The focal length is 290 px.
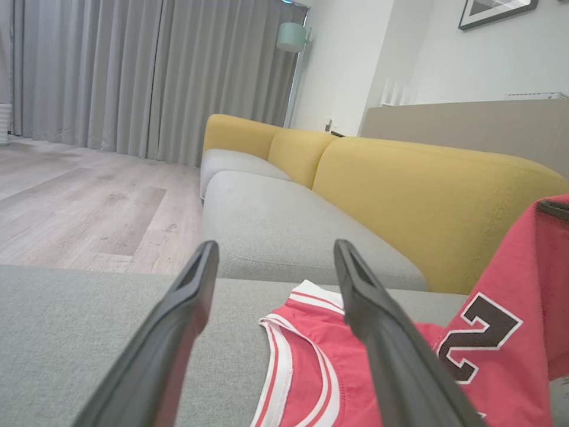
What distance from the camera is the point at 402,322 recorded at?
2.80 inches

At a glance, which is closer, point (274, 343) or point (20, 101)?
point (274, 343)

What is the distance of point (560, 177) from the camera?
2.451 feet

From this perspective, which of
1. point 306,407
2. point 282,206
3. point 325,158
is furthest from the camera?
point 325,158

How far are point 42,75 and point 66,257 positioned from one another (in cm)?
288.3

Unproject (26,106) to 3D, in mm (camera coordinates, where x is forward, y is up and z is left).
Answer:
(2830, 1103, 2642)

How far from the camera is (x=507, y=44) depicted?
134.2 cm

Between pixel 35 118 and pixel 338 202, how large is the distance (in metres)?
3.345

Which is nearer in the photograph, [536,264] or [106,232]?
[536,264]

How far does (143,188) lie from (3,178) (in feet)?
2.590

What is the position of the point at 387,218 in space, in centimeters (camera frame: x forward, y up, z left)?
(104.0, -1.9, -36.4)

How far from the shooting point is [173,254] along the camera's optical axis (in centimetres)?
123.2

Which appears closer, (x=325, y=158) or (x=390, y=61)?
(x=325, y=158)

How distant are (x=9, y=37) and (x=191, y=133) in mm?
1907

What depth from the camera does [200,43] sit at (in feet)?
10.326

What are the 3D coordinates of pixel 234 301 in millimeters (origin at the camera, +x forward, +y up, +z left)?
(363, -113, 64)

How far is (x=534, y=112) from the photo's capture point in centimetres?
93.8

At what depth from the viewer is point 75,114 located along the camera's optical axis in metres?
2.992

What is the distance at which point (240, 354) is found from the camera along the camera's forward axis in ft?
0.883

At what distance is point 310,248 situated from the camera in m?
0.688

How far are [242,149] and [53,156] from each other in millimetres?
1638

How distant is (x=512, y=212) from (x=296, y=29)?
286.0 centimetres

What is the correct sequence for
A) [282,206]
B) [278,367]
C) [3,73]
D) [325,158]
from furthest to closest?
[3,73], [325,158], [282,206], [278,367]
